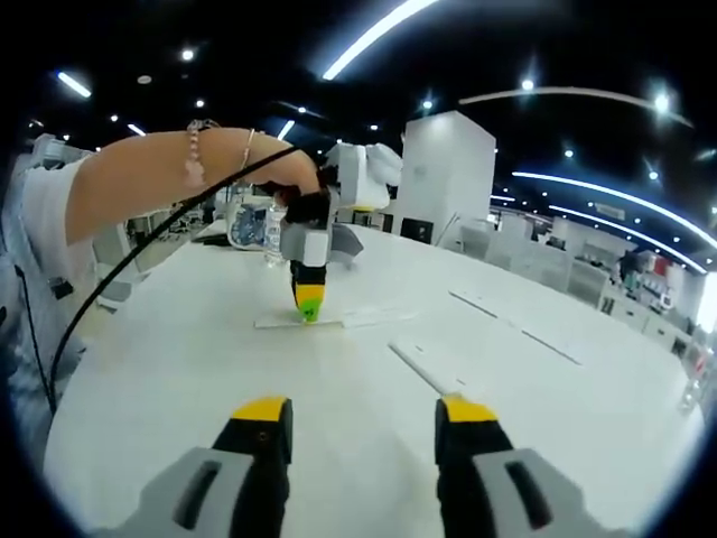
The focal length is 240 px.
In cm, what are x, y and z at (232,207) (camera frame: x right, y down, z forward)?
(-33.7, -20.7, 52.8)

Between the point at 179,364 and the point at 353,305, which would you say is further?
the point at 353,305

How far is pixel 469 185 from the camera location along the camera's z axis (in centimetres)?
261.3

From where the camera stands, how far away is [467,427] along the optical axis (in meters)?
0.075

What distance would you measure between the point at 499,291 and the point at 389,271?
0.966ft

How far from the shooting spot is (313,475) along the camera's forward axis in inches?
3.92

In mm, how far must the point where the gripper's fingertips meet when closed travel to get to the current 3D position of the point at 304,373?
87

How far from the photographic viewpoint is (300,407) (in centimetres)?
15.0

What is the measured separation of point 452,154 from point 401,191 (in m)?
0.953

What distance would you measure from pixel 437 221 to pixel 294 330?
275.9 centimetres

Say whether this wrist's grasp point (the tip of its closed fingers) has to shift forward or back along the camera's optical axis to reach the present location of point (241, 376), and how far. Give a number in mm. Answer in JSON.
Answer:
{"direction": "forward", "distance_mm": 39}

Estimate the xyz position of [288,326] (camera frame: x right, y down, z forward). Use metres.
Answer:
(-0.083, 0.045, 0.258)

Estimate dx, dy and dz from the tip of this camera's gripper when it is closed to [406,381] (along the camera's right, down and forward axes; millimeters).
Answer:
(28, 28, 68)

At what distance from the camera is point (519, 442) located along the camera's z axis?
4.84 inches

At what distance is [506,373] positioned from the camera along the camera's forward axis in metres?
0.213

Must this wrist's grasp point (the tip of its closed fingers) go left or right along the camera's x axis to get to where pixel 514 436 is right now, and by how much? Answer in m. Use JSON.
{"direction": "right", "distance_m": 0.109}

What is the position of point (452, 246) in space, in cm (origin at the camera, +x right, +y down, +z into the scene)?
(105.2, -47.9, 259.9)

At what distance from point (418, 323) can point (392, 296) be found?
3.81 inches

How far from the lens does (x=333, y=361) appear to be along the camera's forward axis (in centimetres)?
21.1

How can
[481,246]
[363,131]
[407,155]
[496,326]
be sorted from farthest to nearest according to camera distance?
[363,131] > [407,155] > [481,246] > [496,326]

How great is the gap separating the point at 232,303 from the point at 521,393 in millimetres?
360

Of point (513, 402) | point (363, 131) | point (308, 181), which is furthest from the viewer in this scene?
point (363, 131)

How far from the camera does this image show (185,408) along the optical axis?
0.116 metres

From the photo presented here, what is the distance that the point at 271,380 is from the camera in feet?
0.560

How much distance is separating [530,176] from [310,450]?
530.5 centimetres

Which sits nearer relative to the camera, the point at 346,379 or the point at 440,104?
the point at 346,379
